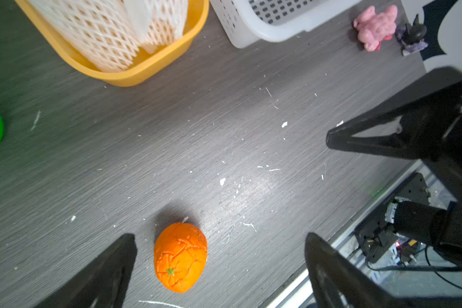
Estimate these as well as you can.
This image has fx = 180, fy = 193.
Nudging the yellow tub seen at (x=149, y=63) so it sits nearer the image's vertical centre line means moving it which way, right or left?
right
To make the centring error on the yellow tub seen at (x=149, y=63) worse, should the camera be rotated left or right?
right
